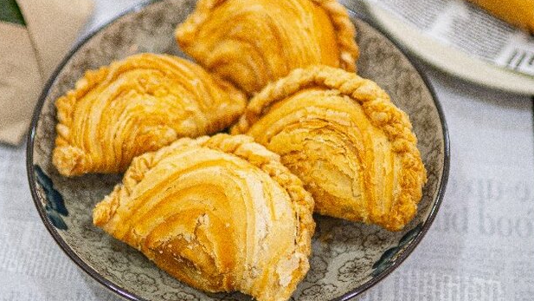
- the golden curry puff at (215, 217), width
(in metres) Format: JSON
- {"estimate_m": 0.092}
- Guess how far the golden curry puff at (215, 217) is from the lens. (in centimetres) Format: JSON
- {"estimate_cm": 46.2}
